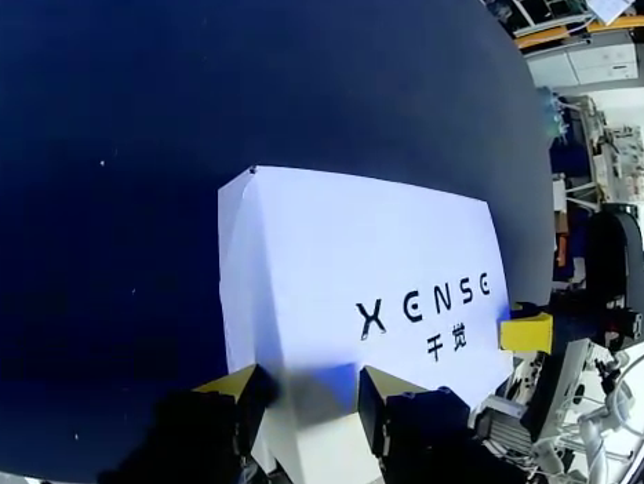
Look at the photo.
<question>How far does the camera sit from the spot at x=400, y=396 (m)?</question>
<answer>0.073 m</answer>
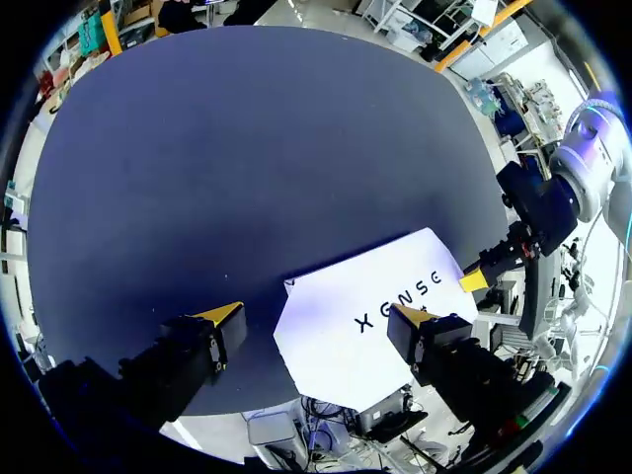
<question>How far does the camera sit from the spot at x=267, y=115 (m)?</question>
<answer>0.245 m</answer>
